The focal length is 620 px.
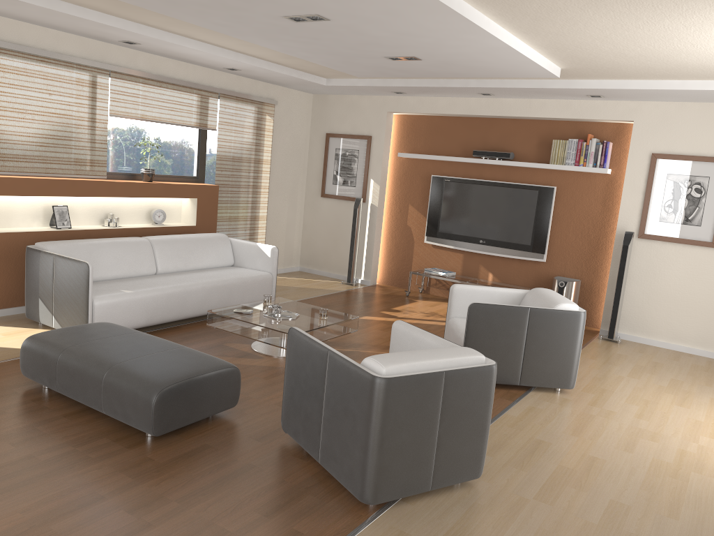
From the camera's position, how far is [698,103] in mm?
6142

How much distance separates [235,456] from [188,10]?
9.74 ft

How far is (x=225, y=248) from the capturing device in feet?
22.1

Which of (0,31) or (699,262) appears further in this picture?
(699,262)

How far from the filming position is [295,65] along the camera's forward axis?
673cm

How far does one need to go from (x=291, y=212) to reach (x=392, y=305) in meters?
2.29

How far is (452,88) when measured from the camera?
6.83 meters

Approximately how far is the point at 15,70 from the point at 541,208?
551cm

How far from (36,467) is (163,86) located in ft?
15.1

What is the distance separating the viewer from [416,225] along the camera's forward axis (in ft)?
27.0

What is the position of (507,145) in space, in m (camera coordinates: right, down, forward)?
(1.82, -1.48, 7.48)

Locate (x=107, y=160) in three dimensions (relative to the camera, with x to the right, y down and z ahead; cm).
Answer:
(-259, -112, 641)

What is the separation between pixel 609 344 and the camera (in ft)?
21.1

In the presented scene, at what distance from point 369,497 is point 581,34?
3327 mm

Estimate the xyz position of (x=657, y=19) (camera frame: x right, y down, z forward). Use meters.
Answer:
(1.80, -1.48, 3.69)

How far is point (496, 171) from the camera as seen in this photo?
7.57 m

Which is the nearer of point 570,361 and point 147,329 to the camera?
point 570,361

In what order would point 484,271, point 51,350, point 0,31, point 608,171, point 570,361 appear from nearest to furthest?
point 51,350 → point 570,361 → point 0,31 → point 608,171 → point 484,271

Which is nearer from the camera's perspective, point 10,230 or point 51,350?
point 51,350

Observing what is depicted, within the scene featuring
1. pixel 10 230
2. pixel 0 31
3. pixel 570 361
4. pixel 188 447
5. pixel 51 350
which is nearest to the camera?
pixel 188 447

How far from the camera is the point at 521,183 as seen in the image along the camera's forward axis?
7420mm

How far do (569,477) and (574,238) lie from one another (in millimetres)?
4252

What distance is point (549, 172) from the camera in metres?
7.23
